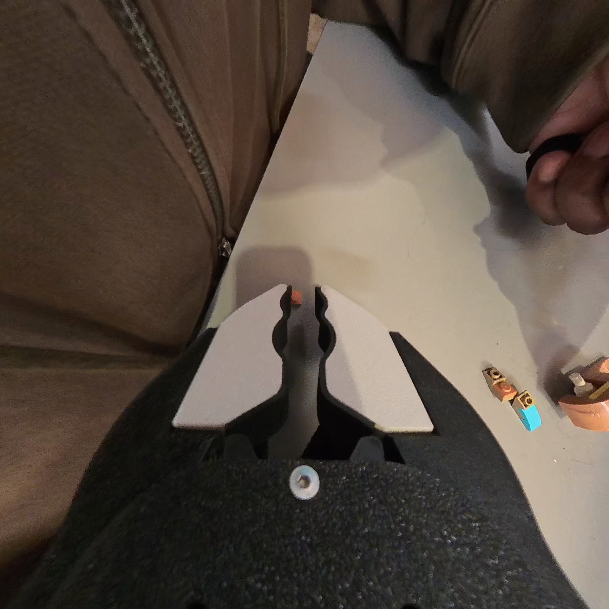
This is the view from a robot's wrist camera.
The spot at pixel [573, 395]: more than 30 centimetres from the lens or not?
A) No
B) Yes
A) No
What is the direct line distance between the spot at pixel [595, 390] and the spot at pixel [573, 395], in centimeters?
1.0 centimetres
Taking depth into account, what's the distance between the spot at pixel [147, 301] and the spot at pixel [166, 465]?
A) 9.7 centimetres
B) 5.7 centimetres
B) 5.7 centimetres
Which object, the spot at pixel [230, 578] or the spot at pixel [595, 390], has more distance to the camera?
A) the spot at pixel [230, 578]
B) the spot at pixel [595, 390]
B) the spot at pixel [595, 390]
